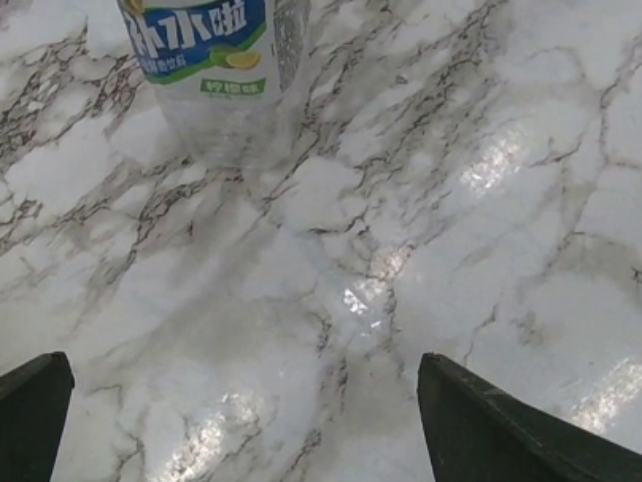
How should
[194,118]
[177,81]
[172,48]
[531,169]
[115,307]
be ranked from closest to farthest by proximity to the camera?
[172,48], [177,81], [194,118], [115,307], [531,169]

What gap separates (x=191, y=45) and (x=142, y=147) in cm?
12.0

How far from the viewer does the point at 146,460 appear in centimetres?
27.3

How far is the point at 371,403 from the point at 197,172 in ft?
0.468

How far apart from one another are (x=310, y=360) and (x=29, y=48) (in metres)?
0.231

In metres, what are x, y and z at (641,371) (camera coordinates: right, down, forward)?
(0.144, 0.059, 0.288)

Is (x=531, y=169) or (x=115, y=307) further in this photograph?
(x=531, y=169)

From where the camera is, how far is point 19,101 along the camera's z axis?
32.9 centimetres

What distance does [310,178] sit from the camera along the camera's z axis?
316 millimetres

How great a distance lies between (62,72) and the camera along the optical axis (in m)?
0.334

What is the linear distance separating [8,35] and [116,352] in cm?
19.2

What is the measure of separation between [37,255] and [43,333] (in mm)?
40

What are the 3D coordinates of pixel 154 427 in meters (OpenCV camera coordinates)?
(-0.077, 0.086, 0.278)

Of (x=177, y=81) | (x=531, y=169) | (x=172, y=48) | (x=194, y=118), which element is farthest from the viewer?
(x=531, y=169)

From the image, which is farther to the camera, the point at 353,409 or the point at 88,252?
the point at 88,252

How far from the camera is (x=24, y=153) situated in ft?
1.048

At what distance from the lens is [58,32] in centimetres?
34.2

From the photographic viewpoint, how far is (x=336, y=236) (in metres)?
0.307

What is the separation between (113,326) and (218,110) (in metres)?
0.117

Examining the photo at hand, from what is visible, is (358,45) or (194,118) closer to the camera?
(194,118)

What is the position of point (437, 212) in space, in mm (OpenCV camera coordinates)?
(56, -13, 311)

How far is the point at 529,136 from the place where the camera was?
323mm

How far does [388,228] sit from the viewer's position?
0.308 metres
